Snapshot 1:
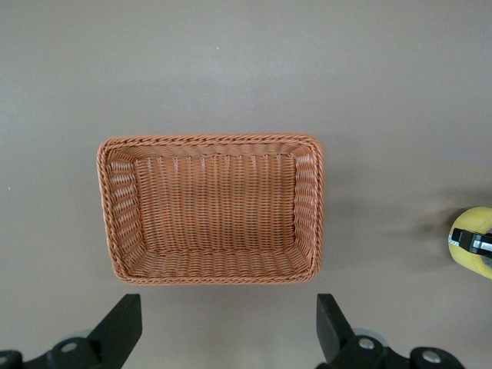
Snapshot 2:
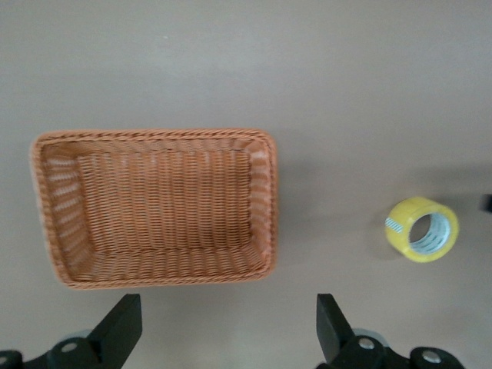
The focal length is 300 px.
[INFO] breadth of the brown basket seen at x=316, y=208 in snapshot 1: 24.2 centimeters.
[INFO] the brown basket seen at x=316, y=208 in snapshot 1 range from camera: 46.4 centimeters.
